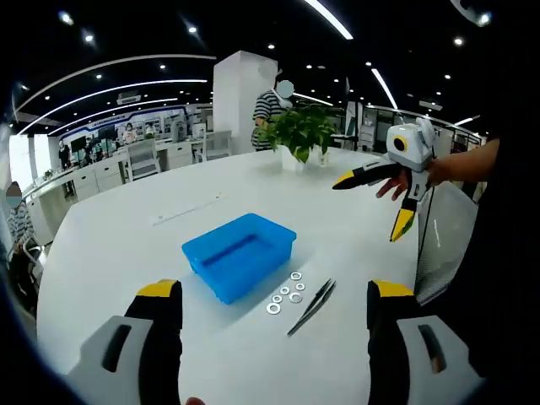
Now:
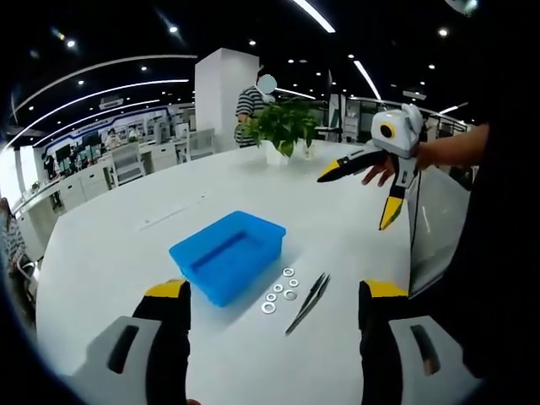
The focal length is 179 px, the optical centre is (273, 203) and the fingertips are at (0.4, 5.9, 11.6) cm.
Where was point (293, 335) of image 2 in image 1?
[295, 337]
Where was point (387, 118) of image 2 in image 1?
[400, 131]
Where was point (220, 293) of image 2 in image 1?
[228, 290]
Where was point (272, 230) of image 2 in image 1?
[283, 234]
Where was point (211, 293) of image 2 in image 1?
[219, 290]
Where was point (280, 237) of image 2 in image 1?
[290, 241]
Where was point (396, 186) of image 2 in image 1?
[409, 199]
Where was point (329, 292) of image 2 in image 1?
[334, 298]
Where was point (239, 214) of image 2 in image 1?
[251, 216]
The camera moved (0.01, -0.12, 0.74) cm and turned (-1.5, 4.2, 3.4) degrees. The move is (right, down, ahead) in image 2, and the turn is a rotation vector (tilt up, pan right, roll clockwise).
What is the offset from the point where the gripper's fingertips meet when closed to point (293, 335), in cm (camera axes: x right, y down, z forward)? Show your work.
Same point in image 1: (295, 337)
Lens distortion: too large to triangulate
Depth ≈ 17.7 cm
Right of the camera ≈ 2.4 cm
Down from the camera ≈ 16.6 cm
From the fingertips = (right, down, depth) - fingertips = (2.4, 16.6, 17.7) - (0.4, 5.9, 11.6) = (2.0, 10.7, 6.1) cm
Between the fingers? no
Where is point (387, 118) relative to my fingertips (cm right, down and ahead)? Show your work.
Same point in image 1: (400, 131)
Lens distortion: too large to triangulate
Depth ≈ 20.3 cm
Right of the camera ≈ 16.9 cm
Down from the camera ≈ -12.6 cm
From the fingertips = (right, down, depth) - fingertips = (16.9, -12.6, 20.3) - (0.4, 5.9, 11.6) = (16.5, -18.5, 8.7) cm
Between the fingers? no
